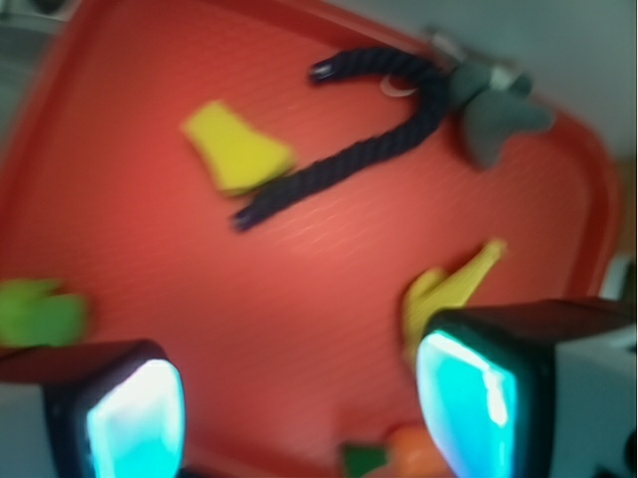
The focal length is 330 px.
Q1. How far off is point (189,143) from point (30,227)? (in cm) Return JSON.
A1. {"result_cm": 11.6}

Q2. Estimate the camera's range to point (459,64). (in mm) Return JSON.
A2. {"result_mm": 186}

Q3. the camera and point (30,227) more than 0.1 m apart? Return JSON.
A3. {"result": true}

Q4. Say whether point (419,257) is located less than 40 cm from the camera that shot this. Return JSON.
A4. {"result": true}

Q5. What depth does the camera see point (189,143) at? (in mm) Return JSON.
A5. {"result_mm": 204}

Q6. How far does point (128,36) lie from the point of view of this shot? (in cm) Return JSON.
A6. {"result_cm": 20.4}

